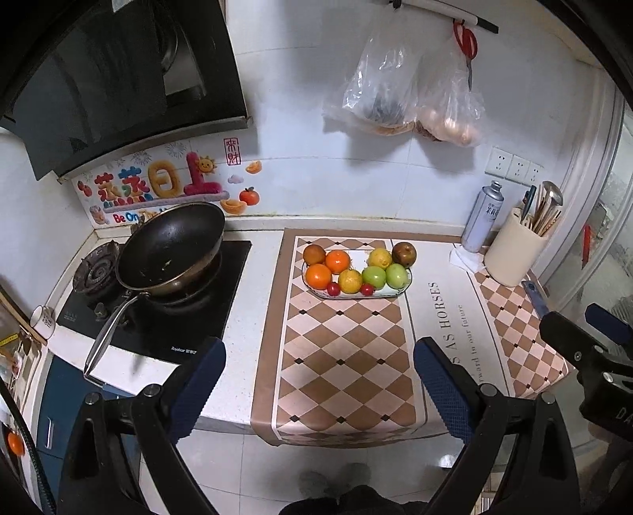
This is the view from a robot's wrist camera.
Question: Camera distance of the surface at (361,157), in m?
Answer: roughly 0.576 metres

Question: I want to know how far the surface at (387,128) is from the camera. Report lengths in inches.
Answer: roughly 18.5 inches

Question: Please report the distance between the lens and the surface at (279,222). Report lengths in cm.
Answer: roughly 72.3 centimetres

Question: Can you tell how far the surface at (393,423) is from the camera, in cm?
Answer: roughly 36.2 centimetres

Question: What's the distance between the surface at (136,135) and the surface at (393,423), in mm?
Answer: roughly 858 millimetres

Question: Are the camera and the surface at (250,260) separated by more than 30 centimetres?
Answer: yes

